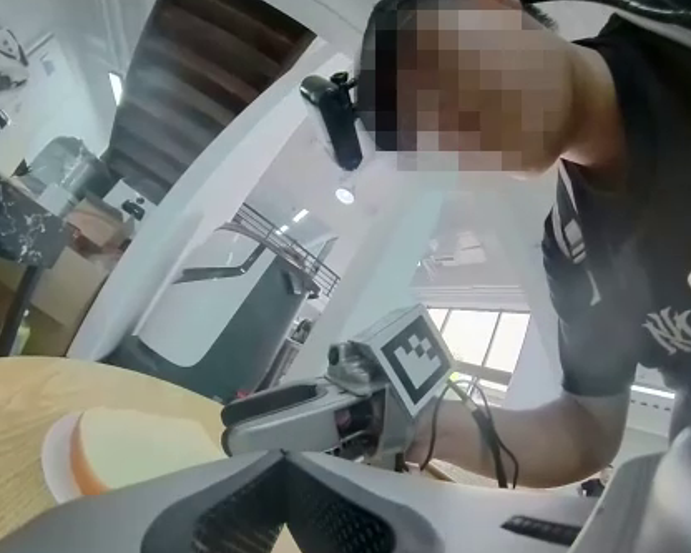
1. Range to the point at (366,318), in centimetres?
92.8 centimetres, roughly.
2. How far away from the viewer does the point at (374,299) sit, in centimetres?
96.2 centimetres from the camera.
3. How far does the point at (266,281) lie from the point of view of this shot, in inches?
The camera is 44.4 inches from the point at (266,281).
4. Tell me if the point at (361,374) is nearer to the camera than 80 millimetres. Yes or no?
No
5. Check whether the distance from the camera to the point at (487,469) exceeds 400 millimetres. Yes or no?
No
